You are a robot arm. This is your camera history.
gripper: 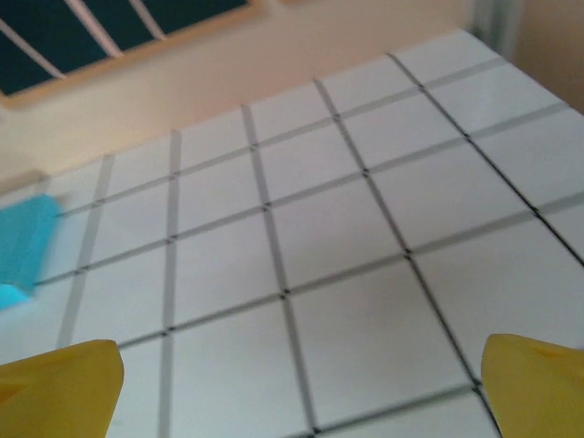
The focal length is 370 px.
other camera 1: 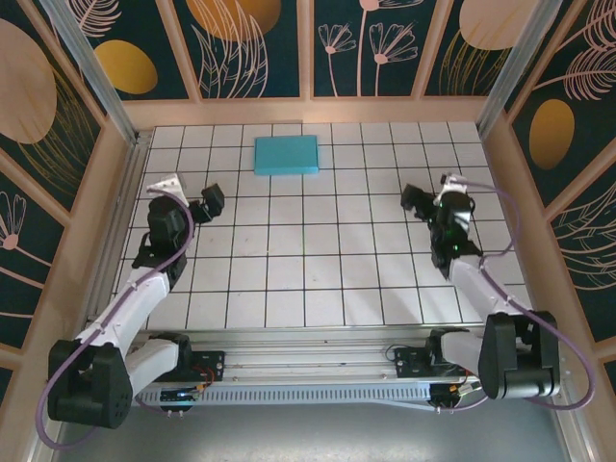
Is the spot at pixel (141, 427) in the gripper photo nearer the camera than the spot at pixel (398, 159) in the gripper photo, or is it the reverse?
spot at pixel (141, 427) in the gripper photo
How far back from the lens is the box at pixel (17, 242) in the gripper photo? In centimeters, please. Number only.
38.0
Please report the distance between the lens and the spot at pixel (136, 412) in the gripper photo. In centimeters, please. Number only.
25.7
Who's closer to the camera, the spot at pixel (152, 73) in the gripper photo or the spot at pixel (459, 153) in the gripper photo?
spot at pixel (459, 153) in the gripper photo
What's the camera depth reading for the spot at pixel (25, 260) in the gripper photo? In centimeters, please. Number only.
37.0
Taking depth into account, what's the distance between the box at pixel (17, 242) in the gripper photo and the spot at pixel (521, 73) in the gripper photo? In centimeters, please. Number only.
55.7
